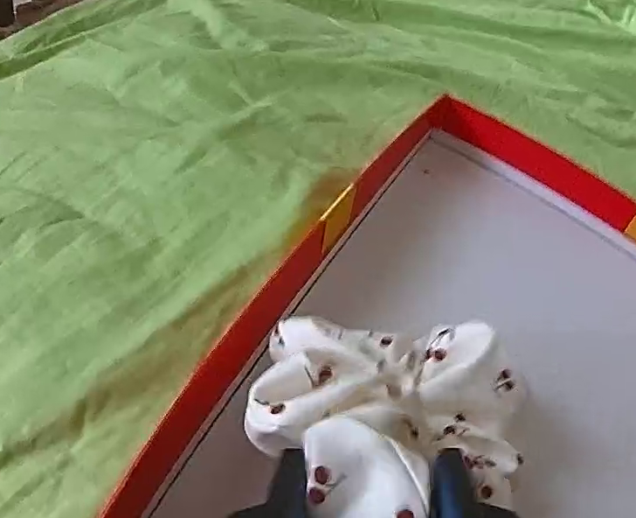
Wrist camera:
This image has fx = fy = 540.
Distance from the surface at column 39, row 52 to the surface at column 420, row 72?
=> About 25.4 centimetres.
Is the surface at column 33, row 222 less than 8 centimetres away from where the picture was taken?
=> No.
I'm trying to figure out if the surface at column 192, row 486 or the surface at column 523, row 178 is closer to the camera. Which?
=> The surface at column 192, row 486.
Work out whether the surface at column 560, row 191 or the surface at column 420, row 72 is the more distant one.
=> The surface at column 420, row 72.
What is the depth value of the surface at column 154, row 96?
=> About 27.4 centimetres.
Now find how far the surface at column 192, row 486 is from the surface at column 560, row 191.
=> About 24.1 centimetres.
